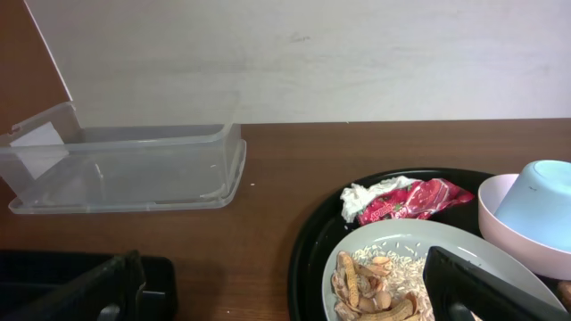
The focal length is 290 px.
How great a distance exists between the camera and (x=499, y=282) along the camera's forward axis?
0.224ft

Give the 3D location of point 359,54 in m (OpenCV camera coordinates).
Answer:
(0.138, -0.199, 0.540)

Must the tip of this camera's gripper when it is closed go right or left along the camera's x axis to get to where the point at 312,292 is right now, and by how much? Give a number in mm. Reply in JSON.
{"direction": "right", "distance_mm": 25}

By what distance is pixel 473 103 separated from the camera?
57.1 centimetres

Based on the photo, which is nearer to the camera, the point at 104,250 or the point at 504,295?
the point at 504,295

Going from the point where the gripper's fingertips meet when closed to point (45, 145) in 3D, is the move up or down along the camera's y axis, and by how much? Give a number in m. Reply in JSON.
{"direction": "up", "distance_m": 0.053}

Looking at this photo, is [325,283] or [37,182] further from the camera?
[37,182]

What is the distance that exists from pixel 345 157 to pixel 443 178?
6.38 inches

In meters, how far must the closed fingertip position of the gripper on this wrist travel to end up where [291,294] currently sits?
0.173

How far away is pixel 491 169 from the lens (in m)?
0.432

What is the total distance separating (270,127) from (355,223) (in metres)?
0.321

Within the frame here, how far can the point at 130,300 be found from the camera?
0.088 meters

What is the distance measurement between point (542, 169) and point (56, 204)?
1.901 ft

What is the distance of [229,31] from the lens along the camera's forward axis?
1.762 ft

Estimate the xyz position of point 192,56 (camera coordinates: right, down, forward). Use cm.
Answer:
(-18.4, -20.5, 56.6)

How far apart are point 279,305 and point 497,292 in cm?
22.9

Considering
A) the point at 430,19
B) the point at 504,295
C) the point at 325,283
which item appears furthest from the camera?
the point at 430,19

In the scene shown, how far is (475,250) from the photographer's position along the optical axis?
0.283 metres

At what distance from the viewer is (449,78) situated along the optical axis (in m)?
0.548

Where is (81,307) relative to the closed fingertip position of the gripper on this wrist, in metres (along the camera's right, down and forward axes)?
(-0.047, 0.001, -0.028)

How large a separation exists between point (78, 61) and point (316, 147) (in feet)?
1.696

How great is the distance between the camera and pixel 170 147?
0.344 metres

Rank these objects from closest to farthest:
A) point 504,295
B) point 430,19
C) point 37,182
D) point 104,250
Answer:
point 504,295
point 104,250
point 37,182
point 430,19

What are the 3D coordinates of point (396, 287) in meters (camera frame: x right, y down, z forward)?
(0.095, 0.109, 0.248)

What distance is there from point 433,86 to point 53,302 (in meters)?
0.625

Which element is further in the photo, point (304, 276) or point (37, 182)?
point (37, 182)

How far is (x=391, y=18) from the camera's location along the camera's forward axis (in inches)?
19.87
